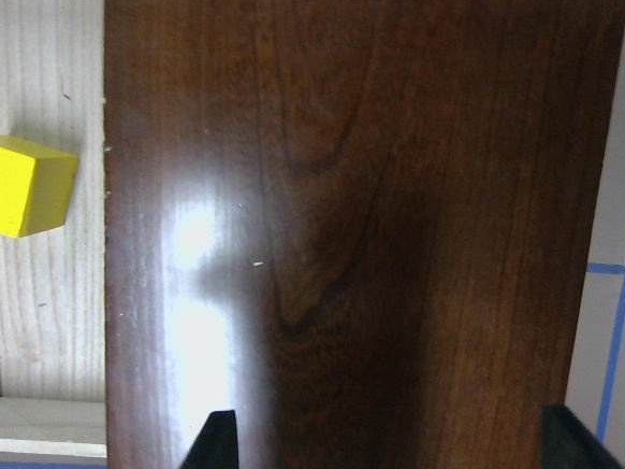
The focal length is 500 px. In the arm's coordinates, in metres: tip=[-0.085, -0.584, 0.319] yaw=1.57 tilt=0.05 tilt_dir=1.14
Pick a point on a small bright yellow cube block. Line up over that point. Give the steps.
Small bright yellow cube block: at (25, 202)
Going straight down, the gripper lands at: (361, 318)
Offset right in the image ≈ -0.196 m
Offset up in the image ≈ 0.066 m
Image right, in the arm's axes = (cos(yaw), sin(yaw)) = (cos(1.57), sin(1.57)) = (0.001, 1.000)
Image up, in the arm's axes = (-sin(yaw), cos(yaw)) = (-1.000, 0.001)
Move = offset right · image right + offset up · image up = -0.196 · (0.001, 1.000) + 0.066 · (-1.000, 0.001) = (-0.066, -0.196) m
Goal = tip + move = (-0.085, -0.584) + (-0.066, -0.196) = (-0.151, -0.780) m
Length of the move = √((-0.066)² + (-0.196)²) = 0.207 m
Lined up before the move (within 0.02 m)? 0.207 ≥ 0.02, so no
